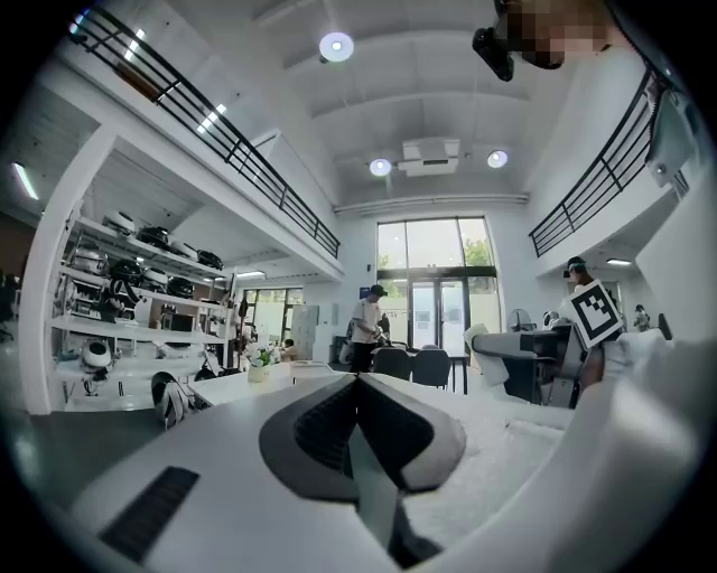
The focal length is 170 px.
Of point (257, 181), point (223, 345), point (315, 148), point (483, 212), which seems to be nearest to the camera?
point (223, 345)

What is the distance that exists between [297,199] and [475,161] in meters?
5.04

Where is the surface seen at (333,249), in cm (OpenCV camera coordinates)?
(-70.9, -117.1, 496.4)

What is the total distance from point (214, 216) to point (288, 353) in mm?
3171

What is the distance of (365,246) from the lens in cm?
502.5

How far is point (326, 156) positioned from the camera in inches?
164.73

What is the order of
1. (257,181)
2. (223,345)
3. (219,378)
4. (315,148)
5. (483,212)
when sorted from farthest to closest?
(483,212) → (315,148) → (257,181) → (223,345) → (219,378)

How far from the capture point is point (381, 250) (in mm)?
5022

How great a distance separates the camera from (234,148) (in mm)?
1699

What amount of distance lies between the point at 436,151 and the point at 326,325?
510.5 centimetres

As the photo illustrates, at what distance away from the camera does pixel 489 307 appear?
3.94m

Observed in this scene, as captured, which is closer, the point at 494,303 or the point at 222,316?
the point at 222,316

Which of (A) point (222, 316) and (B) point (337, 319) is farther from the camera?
(B) point (337, 319)

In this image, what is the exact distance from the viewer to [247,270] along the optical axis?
14.451 feet

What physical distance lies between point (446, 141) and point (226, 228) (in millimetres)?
5084

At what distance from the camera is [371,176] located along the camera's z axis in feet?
15.79

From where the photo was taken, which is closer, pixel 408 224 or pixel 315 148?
pixel 315 148

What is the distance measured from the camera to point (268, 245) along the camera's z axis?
10.775 feet

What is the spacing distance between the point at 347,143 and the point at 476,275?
5.09 m

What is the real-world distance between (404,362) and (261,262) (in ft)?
12.07

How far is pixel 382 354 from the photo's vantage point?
1728mm

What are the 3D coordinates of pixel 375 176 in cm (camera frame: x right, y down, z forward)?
(59.8, -356.1, 479.8)

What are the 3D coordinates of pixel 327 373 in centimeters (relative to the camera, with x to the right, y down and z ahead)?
(-13.6, 39.6, 73.2)
